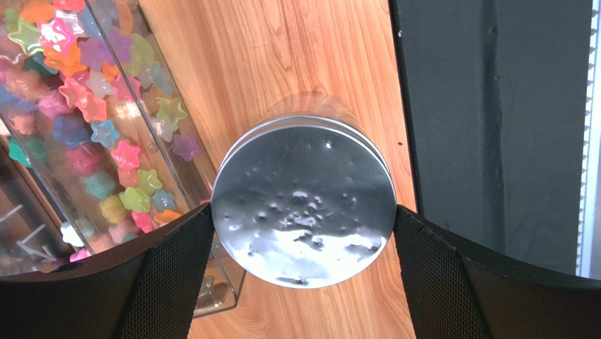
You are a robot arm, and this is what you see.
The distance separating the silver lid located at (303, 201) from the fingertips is 0.9 in.
